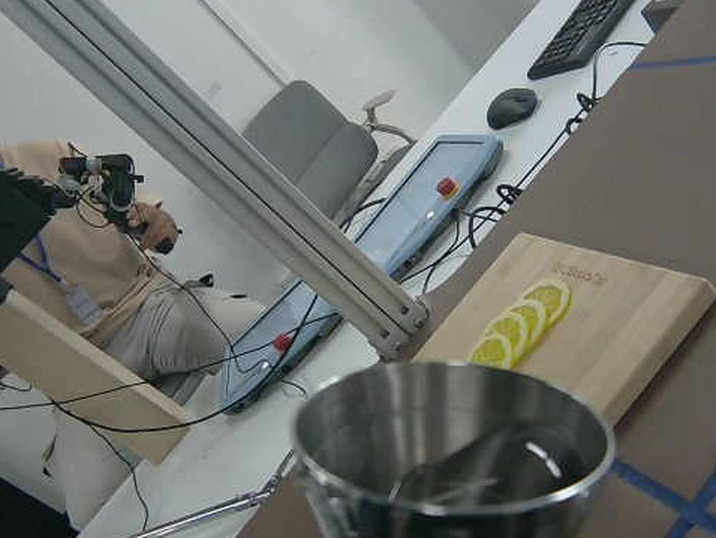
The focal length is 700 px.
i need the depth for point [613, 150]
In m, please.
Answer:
0.697 m.
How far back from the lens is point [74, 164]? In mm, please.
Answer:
1228 mm.
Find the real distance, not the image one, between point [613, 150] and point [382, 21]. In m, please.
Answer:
2.211 m.
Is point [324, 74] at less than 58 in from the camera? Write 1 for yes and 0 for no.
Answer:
0
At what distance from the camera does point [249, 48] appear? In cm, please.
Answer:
255.1 cm.
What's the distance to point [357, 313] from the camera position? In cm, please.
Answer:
70.6 cm.
